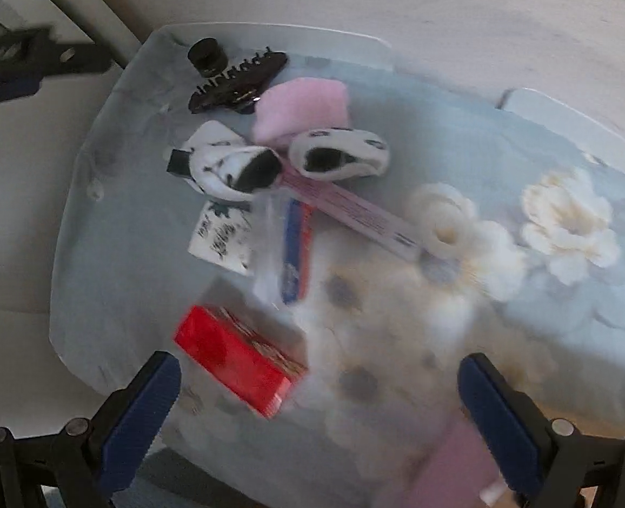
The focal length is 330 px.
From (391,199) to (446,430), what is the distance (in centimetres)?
18.1

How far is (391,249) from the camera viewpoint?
0.781 feet

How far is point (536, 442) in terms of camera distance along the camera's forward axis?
0.06 metres

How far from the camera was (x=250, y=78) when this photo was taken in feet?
0.88

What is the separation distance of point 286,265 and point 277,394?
0.09 meters

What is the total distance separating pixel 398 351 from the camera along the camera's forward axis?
22.4 centimetres

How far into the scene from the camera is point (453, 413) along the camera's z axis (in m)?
0.21

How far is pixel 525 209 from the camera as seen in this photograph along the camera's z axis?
0.23m

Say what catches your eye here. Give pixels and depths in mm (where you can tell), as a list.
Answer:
- red box [238,369]: 219 mm
- black cap [206,55]
- floral blue cloth [587,301]: 208 mm
- pink tube [355,209]: 241 mm
- printed card [222,236]
- blue-red tube [295,253]: 229 mm

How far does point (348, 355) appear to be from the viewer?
23.1cm

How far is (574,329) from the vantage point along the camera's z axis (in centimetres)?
20.6

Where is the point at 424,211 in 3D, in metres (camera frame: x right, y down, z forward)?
(0.084, -0.033, 0.240)

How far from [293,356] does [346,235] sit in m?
0.10

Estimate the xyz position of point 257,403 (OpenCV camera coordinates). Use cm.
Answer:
(-3.9, 10.4, 21.2)

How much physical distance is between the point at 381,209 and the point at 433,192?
4.5 cm
